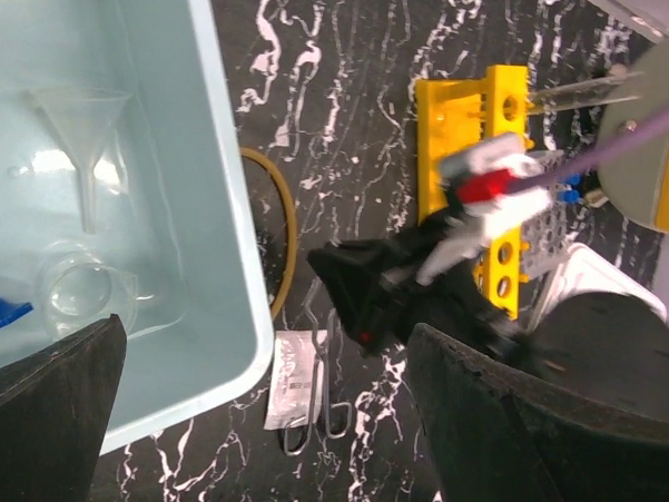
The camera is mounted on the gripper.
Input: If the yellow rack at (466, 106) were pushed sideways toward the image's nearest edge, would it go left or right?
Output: right
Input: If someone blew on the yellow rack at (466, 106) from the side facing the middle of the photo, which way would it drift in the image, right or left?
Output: right
